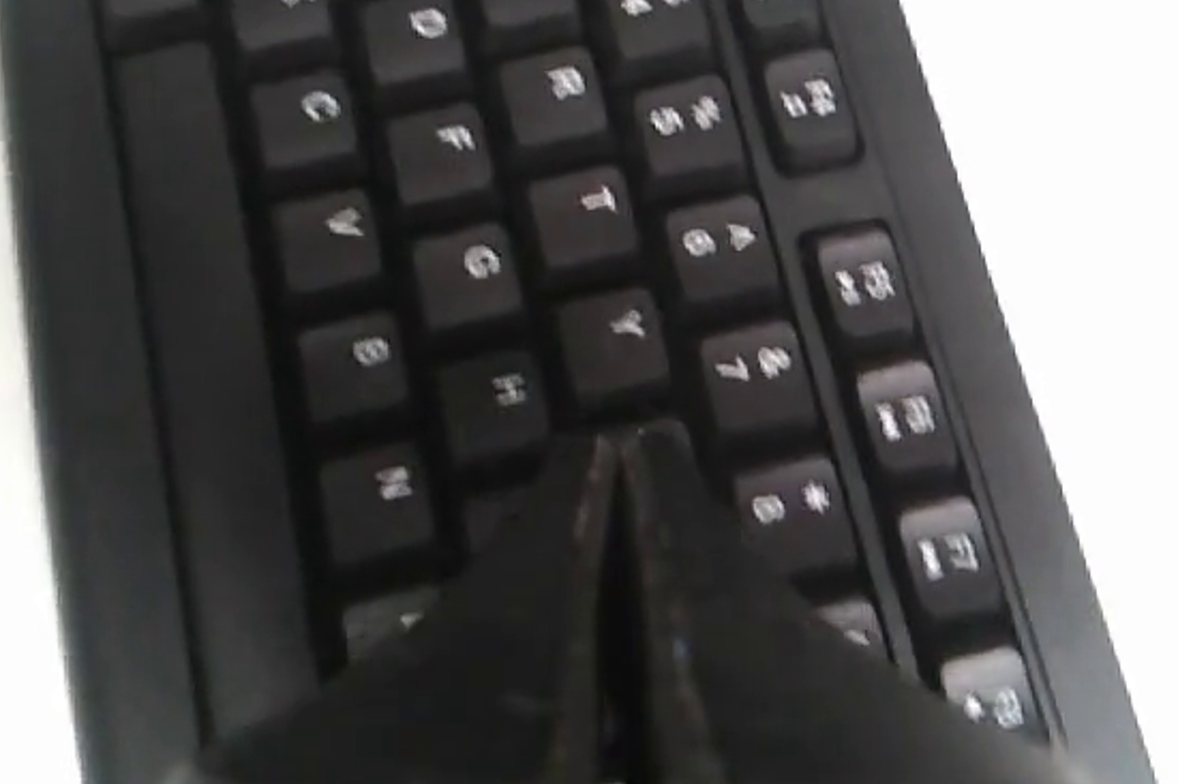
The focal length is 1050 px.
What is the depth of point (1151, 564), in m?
0.167
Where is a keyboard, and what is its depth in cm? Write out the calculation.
Position in the image: (459, 131)
Endpoints: (31, 311), (997, 311)
Apparent size = 997 - 31 = 966 px
Actual size ≈ 14.7 cm
Distance = focal length * actual size / apparent size = 1050 * 14.7 / 966 = 16.0 cm
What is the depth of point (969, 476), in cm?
15.0
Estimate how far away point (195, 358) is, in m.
0.158
